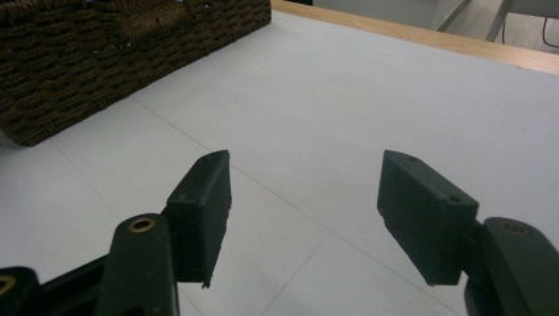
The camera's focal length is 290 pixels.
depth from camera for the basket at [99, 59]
304 mm
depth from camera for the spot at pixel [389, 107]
288 mm
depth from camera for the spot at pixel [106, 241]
206 mm
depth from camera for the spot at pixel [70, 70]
285 mm
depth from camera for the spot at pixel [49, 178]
254 mm
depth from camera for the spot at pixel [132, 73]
333 mm
